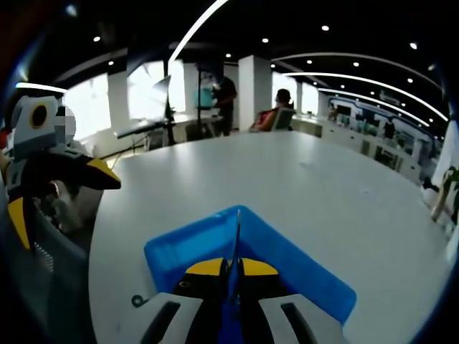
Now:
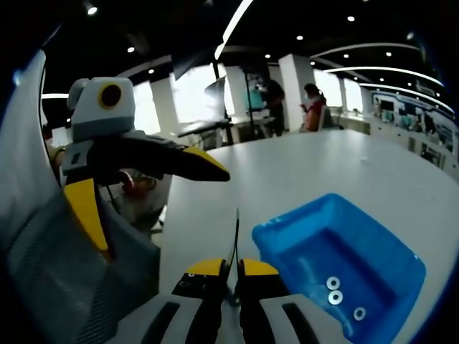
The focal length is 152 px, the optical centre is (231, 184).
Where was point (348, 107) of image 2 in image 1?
[302, 110]
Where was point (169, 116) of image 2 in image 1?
[121, 111]
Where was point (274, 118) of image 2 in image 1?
[222, 117]
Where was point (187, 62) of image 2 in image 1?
[139, 58]
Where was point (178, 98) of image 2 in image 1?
[132, 93]
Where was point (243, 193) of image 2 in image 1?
[164, 199]
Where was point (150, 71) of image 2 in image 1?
[110, 63]
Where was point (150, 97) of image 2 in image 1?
[106, 90]
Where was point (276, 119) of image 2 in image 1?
[224, 118]
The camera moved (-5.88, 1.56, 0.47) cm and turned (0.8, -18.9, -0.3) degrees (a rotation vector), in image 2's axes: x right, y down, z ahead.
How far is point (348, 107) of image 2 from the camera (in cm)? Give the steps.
Match in image 1: (302, 110)
Lens distortion: too large to triangulate
Depth by eye ≈ 376.5 cm
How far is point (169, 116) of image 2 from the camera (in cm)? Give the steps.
Match in image 1: (121, 111)
Lens distortion: too large to triangulate
Depth by eye ≈ 358.0 cm
